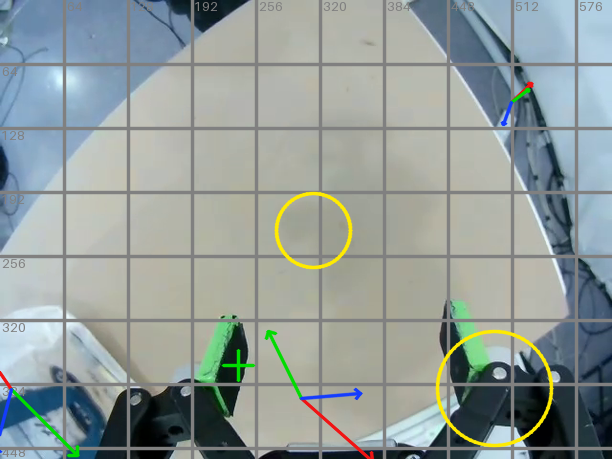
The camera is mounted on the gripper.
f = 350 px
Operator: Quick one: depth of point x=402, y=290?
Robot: Around 42.0 cm.
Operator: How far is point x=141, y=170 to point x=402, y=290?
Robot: My estimate is 37.8 cm.
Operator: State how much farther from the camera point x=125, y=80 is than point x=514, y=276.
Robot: by 90.3 cm
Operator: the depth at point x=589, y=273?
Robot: Roughly 123.2 cm.
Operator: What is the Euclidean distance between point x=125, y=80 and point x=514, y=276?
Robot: 162.0 cm
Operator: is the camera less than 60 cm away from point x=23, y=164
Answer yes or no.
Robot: no
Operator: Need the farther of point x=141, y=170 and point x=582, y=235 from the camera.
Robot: Point x=582, y=235 lies farther out.
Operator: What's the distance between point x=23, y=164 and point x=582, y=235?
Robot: Estimated: 279.9 cm.
